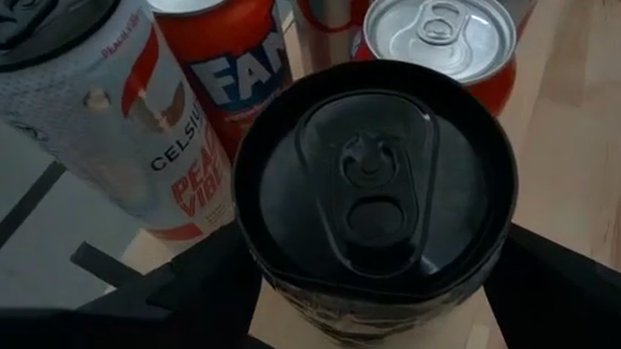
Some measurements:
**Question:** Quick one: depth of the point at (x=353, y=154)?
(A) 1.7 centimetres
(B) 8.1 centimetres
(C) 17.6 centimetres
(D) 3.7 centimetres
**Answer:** (B) 8.1 centimetres

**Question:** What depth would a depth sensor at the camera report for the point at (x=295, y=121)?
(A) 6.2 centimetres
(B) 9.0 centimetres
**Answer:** (B) 9.0 centimetres

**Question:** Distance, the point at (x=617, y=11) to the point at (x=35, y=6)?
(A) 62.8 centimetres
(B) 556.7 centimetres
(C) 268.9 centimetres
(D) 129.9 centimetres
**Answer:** (A) 62.8 centimetres

